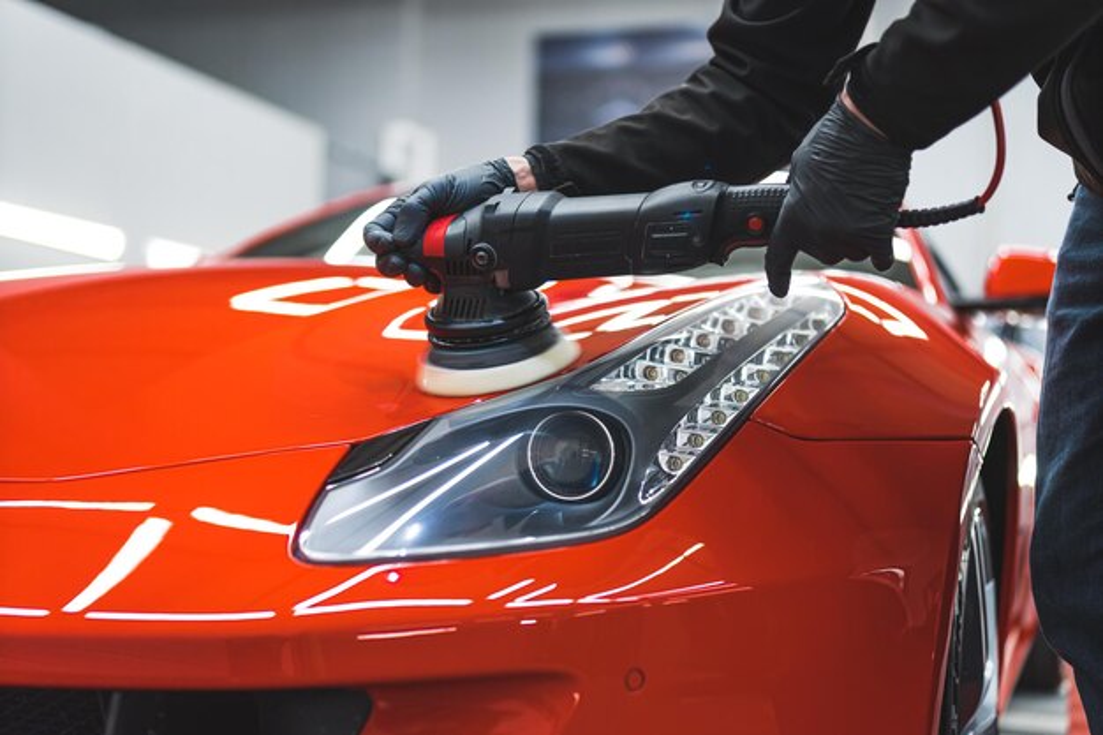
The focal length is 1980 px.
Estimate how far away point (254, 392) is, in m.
2.15
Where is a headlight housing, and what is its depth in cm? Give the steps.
Location: (571, 439)
Edges: (302, 556), (841, 312)
Size in the image = sqrt((841 - 302)^2 + (556 - 312)^2) = 592 px
Real size ≈ 60.4 cm
Depth = focal length * real size / size in the image = 1980 * 60.4 / 592 = 202.0 cm
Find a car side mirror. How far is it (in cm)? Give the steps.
Location: (1015, 281)
Edges: (955, 307), (1056, 258)
Size in the image = sqrt((1056 - 955)^2 + (307 - 258)^2) = 112 px
Real size ≈ 17.4 cm
Depth = focal length * real size / size in the image = 1980 * 17.4 / 112 = 307.6 cm
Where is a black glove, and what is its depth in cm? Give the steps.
Location: (839, 198)
Edges: (783, 295), (874, 131)
Size in the image = sqrt((874 - 783)^2 + (295 - 131)^2) = 188 px
Real size ≈ 18.0 cm
Depth = focal length * real size / size in the image = 1980 * 18.0 / 188 = 189.6 cm
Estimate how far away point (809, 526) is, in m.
1.97
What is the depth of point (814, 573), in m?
1.94
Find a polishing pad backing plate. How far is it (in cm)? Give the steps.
Location: (497, 372)
Edges: (418, 386), (580, 353)
Size in the image = sqrt((580 - 418)^2 + (386 - 353)^2) = 165 px
Real size ≈ 17.7 cm
Depth = focal length * real size / size in the image = 1980 * 17.7 / 165 = 212.4 cm
